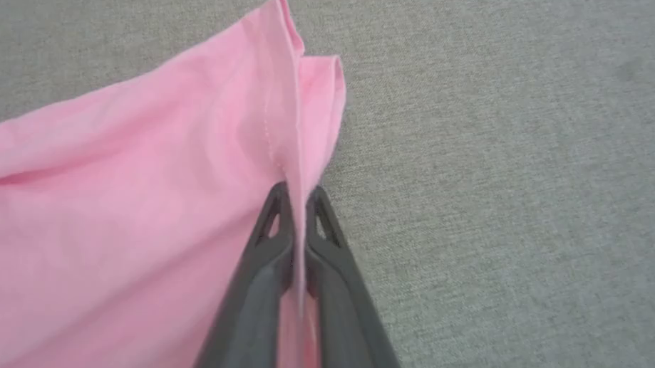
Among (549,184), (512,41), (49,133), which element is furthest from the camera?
(512,41)

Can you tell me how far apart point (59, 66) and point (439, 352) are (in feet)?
0.651

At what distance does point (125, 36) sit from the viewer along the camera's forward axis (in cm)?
15.4

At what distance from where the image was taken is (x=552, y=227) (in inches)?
5.61

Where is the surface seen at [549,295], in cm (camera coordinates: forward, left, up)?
(13.5, -7.8, -3.9)

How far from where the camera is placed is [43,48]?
15.0 cm

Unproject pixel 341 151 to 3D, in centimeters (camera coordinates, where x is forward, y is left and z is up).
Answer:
(14.4, -0.6, 1.3)

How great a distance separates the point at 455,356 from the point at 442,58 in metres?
0.120

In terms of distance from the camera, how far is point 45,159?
0.121m

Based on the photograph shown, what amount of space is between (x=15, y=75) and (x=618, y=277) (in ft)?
0.870

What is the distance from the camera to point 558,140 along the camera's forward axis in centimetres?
15.4

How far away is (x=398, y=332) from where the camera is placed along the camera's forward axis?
0.422ft

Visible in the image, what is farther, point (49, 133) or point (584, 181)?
point (584, 181)

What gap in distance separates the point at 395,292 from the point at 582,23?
158mm

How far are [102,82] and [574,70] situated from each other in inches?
8.36

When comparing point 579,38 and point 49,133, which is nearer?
point 49,133

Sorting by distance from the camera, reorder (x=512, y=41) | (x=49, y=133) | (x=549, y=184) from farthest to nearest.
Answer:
1. (x=512, y=41)
2. (x=549, y=184)
3. (x=49, y=133)

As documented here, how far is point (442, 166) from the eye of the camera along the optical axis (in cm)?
14.6

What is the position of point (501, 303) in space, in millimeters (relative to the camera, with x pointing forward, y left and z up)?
(134, -60, -42)

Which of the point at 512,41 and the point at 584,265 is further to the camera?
the point at 512,41

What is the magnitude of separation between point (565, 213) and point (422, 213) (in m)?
0.054

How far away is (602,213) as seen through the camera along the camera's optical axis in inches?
5.75

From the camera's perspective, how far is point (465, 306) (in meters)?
0.132
